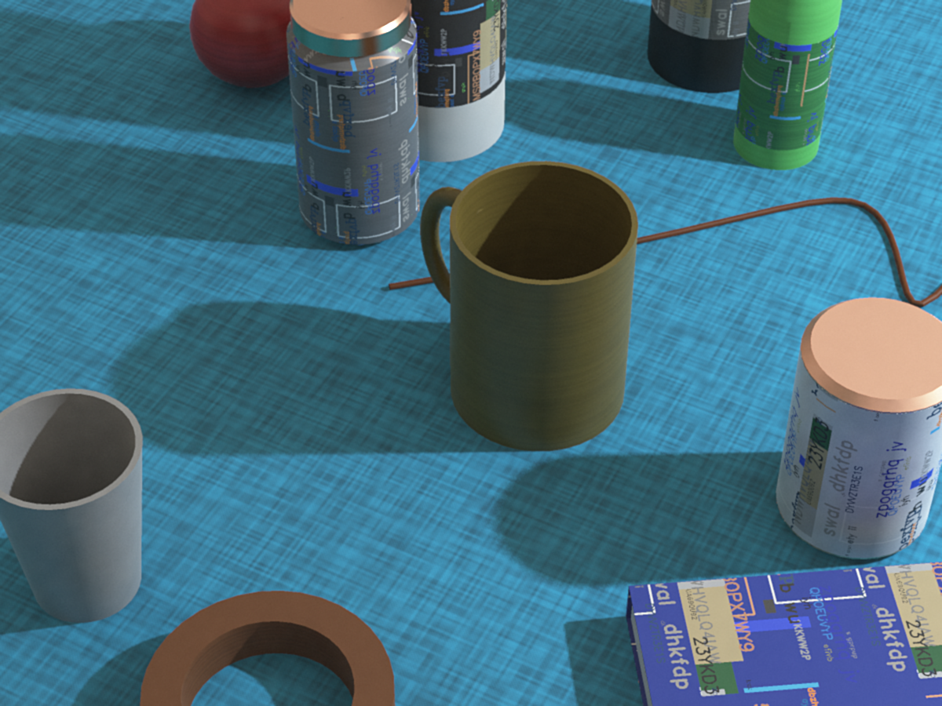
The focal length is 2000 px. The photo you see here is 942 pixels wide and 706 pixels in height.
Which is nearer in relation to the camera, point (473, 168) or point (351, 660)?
point (351, 660)

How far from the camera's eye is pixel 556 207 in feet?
3.319

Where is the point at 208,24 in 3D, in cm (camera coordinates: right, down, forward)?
(-15.5, -19.4, 118.4)

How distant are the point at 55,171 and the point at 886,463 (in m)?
0.527

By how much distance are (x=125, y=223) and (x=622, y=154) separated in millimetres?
292

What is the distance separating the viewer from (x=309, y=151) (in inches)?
42.53

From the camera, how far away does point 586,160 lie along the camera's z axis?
1.177 meters

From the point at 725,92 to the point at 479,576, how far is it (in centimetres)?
40.8

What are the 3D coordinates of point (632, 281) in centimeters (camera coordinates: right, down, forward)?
(7.9, -3.5, 97.4)

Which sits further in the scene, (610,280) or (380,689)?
(610,280)

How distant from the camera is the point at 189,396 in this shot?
40.89 inches

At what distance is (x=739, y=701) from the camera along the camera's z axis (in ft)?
2.872

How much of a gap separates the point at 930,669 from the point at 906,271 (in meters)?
0.291

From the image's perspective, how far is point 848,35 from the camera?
1.266 meters

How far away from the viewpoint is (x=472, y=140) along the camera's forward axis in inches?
46.09

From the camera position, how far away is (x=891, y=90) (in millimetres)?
1226

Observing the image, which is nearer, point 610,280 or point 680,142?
point 610,280
